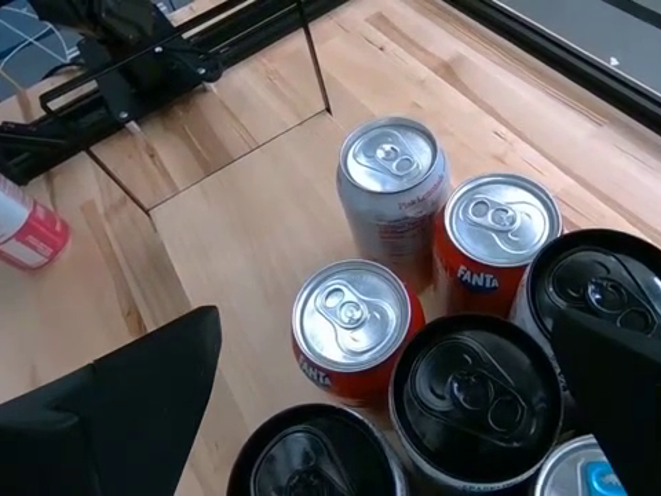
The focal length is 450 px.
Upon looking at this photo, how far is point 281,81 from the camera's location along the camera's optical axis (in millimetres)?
555

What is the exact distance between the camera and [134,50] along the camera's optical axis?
0.518 meters

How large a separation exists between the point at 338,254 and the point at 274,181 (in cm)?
10.2

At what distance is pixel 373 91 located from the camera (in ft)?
1.684

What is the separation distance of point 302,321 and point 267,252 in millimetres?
178

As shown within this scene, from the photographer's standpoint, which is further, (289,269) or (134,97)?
(134,97)

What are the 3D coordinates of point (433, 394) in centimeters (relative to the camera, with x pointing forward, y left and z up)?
(14.8, -3.5, -4.9)

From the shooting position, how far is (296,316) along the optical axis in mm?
209

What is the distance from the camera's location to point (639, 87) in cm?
41.9

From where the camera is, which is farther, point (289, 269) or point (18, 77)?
point (18, 77)

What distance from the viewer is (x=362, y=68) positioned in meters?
0.538

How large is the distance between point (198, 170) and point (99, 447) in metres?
0.471

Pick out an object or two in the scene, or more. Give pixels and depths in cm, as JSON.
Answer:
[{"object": "plain silver-topped can", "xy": [387, 179], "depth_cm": 24.0}]

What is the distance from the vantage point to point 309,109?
20.51 inches

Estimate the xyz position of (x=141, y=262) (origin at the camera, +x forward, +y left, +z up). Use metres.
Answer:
(0.459, 0.189, -0.015)

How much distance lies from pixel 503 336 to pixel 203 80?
531 mm

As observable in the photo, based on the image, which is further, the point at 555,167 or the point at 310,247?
the point at 555,167

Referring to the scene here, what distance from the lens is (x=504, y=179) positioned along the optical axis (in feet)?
0.730
